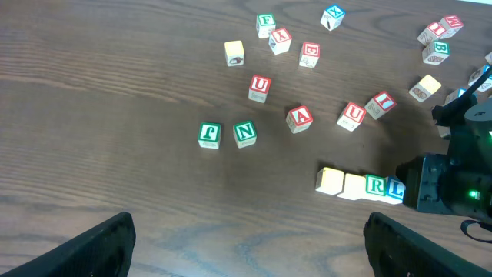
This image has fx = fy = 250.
Q: How far must I translate sideways so my jaws align with the green-lettered cube at (211, 130)? Report lengths in m. Return JSON. Positive means left.
A: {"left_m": 0.05}
Q: How much more forward travel do the fingers need to be level with the green-lettered cube at (211, 130)? Report lengths in m. Return JSON.
A: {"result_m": 0.27}
